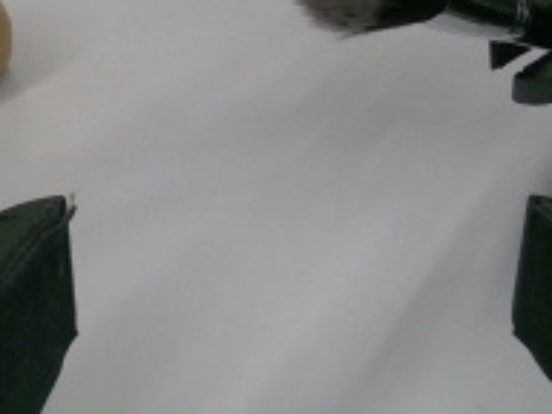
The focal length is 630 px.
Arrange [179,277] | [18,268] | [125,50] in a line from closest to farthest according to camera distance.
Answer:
[18,268] → [179,277] → [125,50]

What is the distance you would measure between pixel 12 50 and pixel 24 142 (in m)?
0.070

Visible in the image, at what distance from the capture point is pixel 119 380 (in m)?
0.204

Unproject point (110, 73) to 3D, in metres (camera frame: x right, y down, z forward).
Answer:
(-0.084, -0.068, 0.310)

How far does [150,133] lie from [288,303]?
0.345ft

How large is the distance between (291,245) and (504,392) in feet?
0.315

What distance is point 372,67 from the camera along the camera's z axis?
360 millimetres

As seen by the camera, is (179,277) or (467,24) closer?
(467,24)

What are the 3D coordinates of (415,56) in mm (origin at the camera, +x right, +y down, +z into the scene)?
(82, -90, 377)

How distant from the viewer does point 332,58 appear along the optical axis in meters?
0.357

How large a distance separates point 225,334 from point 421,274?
0.292 feet

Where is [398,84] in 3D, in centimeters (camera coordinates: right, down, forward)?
(6.8, -6.8, 35.4)

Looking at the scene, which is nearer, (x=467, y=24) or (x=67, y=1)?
(x=467, y=24)

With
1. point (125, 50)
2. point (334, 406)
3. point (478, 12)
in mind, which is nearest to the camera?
point (478, 12)

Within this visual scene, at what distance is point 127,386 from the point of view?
0.204 m

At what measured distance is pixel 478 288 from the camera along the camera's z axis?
10.43 inches

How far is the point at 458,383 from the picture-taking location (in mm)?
233

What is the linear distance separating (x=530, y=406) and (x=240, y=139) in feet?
0.537

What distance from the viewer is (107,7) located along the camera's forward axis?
348mm

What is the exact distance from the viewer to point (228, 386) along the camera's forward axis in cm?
21.2

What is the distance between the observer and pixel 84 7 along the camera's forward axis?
343 millimetres

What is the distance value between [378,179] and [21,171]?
0.160 m

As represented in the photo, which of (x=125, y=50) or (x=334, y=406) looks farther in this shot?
(x=125, y=50)
